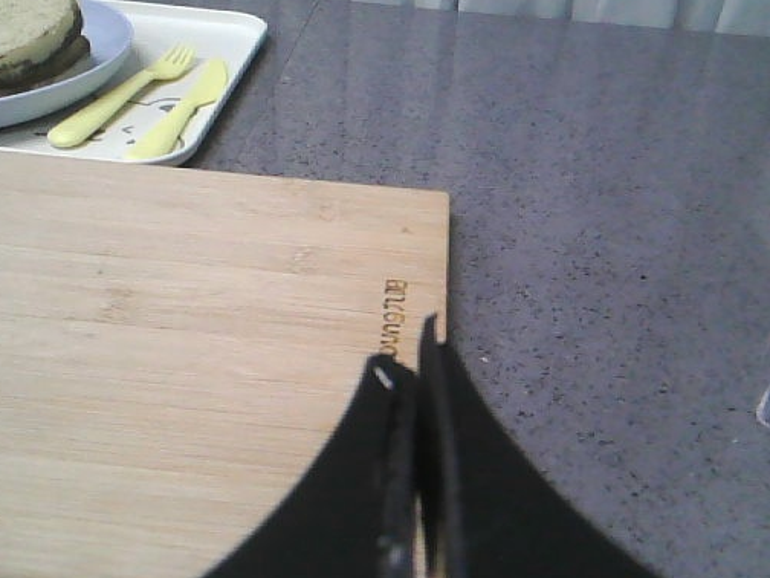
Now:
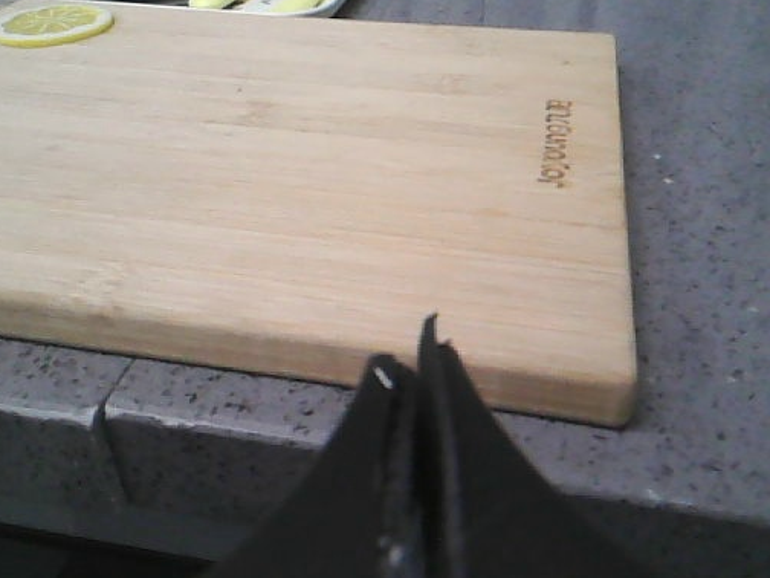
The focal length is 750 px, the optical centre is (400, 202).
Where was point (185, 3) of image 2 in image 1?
[45, 136]
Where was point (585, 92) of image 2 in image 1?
[419, 269]
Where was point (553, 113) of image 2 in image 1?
[391, 298]
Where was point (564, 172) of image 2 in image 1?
hidden
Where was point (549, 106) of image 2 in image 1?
[387, 288]
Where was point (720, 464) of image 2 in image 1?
out of view
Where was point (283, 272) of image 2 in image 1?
[142, 516]
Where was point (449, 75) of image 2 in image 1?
[301, 249]
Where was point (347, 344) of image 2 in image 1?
out of view
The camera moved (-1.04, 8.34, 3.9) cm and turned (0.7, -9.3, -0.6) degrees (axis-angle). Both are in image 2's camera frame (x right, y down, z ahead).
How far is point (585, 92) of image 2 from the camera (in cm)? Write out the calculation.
In image 1: (419, 269)
Lens distortion: small
Without the rotation = (419, 269) rotated by (-0.7, 9.3, 0.6) degrees = (542, 280)
Parallax in y = 280 - 92 = 188 px
Pixels from centre = 280 - 202 = 78 px
Depth = (focal length · move down - pixels from centre · move ahead) / parallax = (750 · 8.34 - 78 · 3.9) / 188 = (6255 - 304.2) / 188 = 5950.8 / 188 = 31.7 cm
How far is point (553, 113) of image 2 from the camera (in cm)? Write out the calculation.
In image 1: (391, 298)
Lens distortion: small
Without the rotation = (391, 298) rotated by (-0.7, 9.3, 0.6) degrees = (513, 309)
Parallax in y = 309 - 113 = 196 px
Pixels from centre = 309 - 202 = 107 px
Depth = (focal length · move down - pixels from centre · move ahead) / parallax = (750 · 8.34 - 107 · 3.9) / 196 = (6255 - 417.3) / 196 = 5837.7 / 196 = 29.8 cm
